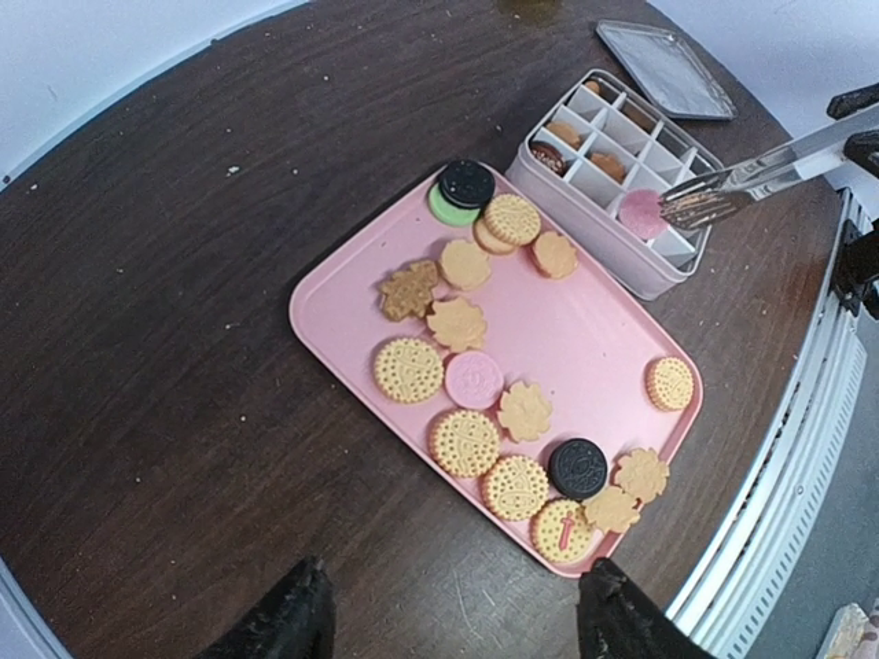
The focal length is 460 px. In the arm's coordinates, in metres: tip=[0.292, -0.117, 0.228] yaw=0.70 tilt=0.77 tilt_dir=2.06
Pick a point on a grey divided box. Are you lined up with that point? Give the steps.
Grey divided box: at (618, 124)
Spot straight below the gripper: (391, 521)
Error right in the image ≈ 0.201 m
Error up in the image ≈ 0.357 m
Image right, in the arm's axes = (cos(yaw), sin(yaw)) = (cos(0.70), sin(0.70)) = (0.765, 0.644)
Image up, in the arm's axes = (-sin(yaw), cos(yaw)) = (-0.644, 0.765)
Move = error right * image right + error up * image up = 0.201 * (0.765, 0.644) + 0.357 * (-0.644, 0.765) = (-0.076, 0.403) m
Goal = tip + move = (0.292, -0.117) + (-0.076, 0.403) = (0.216, 0.286) m
Distance to move = sqrt((-0.076)^2 + 0.403^2) = 0.410 m
Lined up (within 0.02 m)? 0.410 >= 0.02, so no
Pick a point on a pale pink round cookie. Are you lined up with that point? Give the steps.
Pale pink round cookie: at (474, 378)
Spot straight below the gripper: (391, 521)
Error right in the image ≈ 0.056 m
Error up in the image ≈ 0.103 m
Image right, in the arm's axes = (cos(yaw), sin(yaw)) = (cos(0.70), sin(0.70)) = (0.765, 0.644)
Image up, in the arm's axes = (-sin(yaw), cos(yaw)) = (-0.644, 0.765)
Move = error right * image right + error up * image up = 0.056 * (0.765, 0.644) + 0.103 * (-0.644, 0.765) = (-0.023, 0.115) m
Goal = tip + move = (0.292, -0.117) + (-0.023, 0.115) = (0.269, -0.002) m
Distance to move = sqrt((-0.023)^2 + 0.115^2) = 0.117 m
Lined up (within 0.02 m)? 0.117 >= 0.02, so no
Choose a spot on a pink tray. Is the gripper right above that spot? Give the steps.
Pink tray: at (574, 335)
Spot straight below the gripper: (391, 521)
Error right in the image ≈ 0.143 m
Error up in the image ≈ 0.144 m
Image right, in the arm's axes = (cos(yaw), sin(yaw)) = (cos(0.70), sin(0.70)) = (0.765, 0.644)
Image up, in the arm's axes = (-sin(yaw), cos(yaw)) = (-0.644, 0.765)
Move = error right * image right + error up * image up = 0.143 * (0.765, 0.644) + 0.144 * (-0.644, 0.765) = (0.017, 0.202) m
Goal = tip + move = (0.292, -0.117) + (0.017, 0.202) = (0.309, 0.085) m
Distance to move = sqrt(0.017^2 + 0.202^2) = 0.203 m
Lined up (within 0.02 m)? 0.203 >= 0.02, so no
